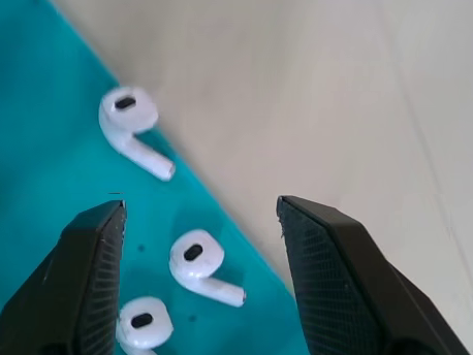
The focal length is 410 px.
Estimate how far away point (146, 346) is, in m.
0.158
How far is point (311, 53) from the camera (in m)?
0.187
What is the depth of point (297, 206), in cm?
9.3
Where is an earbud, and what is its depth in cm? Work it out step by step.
Location: (196, 254)
Opposite edges: (184, 235), (217, 299)
Size in pixels = √((217 − 184)² + (299 − 235)²) = 72 px
Real size ≈ 3.0 cm
Distance = focal length × real size ÷ size in pixels = 410 × 3.0 ÷ 72 = 17.1 cm
